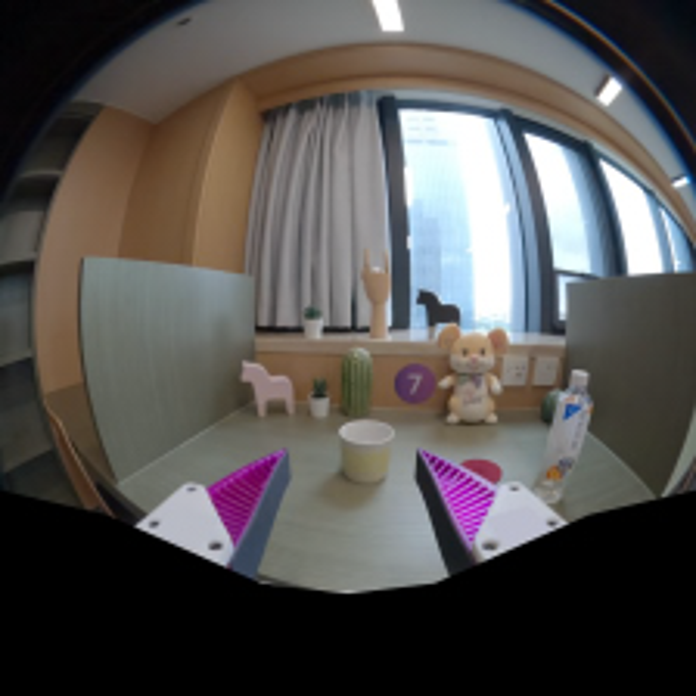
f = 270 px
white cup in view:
yes
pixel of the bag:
bag not found
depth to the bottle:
27 cm
